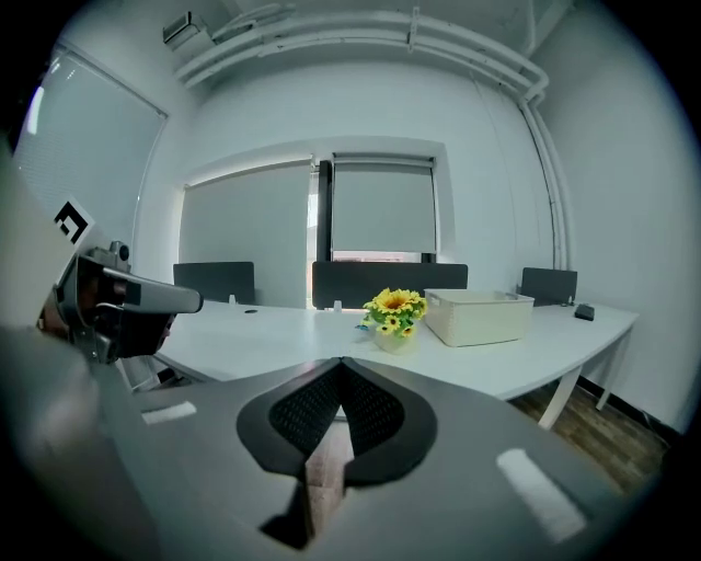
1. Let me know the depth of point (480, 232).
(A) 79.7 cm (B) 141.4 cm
(A)
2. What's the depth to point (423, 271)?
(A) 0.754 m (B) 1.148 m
(A)
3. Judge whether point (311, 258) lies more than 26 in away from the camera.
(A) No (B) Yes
(B)
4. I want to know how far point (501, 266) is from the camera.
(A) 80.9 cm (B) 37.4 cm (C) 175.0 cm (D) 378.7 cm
(A)
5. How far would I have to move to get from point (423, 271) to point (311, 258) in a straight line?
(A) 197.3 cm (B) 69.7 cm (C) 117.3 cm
(B)
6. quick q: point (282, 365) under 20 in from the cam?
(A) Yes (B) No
(A)
